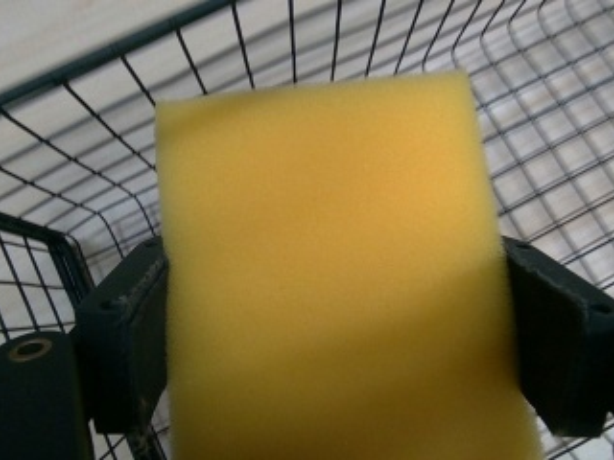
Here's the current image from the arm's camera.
Input: Please identify which of the sponge @ (329, 267) and pixel (96, 85) is nearest the camera. Answer in a sentence.
Output: Of the two, the sponge @ (329, 267) and pixel (96, 85), the one nearest the camera is the sponge @ (329, 267).
Input: how far between the sponge @ (329, 267) and pixel (27, 374)
Use mm. Answer in a sentence.
Output: Taking depth into account, the sponge @ (329, 267) and pixel (27, 374) are 53 millimetres apart.
Input: Pixel (306, 328) and pixel (27, 374): which of them is farther from the lens? Answer in a sentence.
Output: Checking pixel (306, 328) against pixel (27, 374), the farther from the camera turns out to be pixel (306, 328).
Input: Is pixel (169, 79) nearer the camera than pixel (283, 265), or is it the reverse? Answer in a sentence.
Output: Between pixel (169, 79) and pixel (283, 265), the one more in the foreground is pixel (283, 265).
Input: what depth is pixel (545, 58) at
Use mm. Tell me briefly.
Output: Pixel (545, 58) has a depth from the camera of 165 millimetres.
Input: distance camera pixel (559, 190)
Use mm. Tell me briefly.
Output: The range from the camera to pixel (559, 190) is 156 millimetres.
Input: How far apart, point to point, are pixel (96, 85) and pixel (283, 265) (mm)? Answer in a sentence.
Output: Pixel (283, 265) lies at a distance from pixel (96, 85) of about 130 millimetres.
